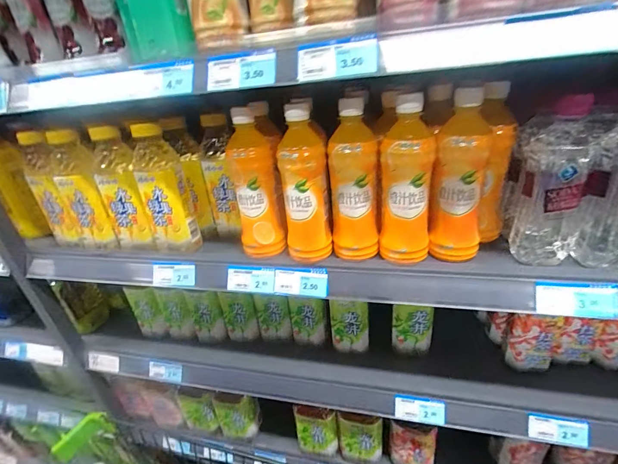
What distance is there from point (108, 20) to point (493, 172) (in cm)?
58.3

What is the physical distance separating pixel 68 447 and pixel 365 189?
72.9 cm

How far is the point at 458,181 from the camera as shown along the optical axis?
0.388m

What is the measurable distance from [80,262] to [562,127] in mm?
741

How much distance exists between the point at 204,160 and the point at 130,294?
346 mm

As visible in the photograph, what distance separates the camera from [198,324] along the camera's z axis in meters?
0.661

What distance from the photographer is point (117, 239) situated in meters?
0.542

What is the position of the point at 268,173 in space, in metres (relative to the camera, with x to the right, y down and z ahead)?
(-0.056, -0.081, 0.441)

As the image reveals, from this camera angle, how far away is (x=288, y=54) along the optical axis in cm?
33.2

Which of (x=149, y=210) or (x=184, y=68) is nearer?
(x=184, y=68)

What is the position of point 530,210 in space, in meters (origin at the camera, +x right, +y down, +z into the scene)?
(0.277, -0.027, 0.401)

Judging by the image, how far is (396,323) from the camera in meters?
0.571

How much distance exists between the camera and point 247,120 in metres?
0.422

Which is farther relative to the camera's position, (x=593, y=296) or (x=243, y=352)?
(x=243, y=352)

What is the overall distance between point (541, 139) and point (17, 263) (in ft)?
2.825

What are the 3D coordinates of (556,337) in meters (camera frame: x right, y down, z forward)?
(0.392, 0.166, 0.508)

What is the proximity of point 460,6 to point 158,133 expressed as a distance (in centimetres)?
40.5

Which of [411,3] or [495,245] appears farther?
[495,245]

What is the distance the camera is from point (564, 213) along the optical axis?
0.379 metres

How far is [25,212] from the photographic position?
0.641m

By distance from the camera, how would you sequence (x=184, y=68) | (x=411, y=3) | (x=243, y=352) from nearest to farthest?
(x=411, y=3) → (x=184, y=68) → (x=243, y=352)

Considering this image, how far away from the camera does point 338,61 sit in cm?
31.6

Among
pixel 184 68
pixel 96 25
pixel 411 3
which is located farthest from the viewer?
pixel 96 25
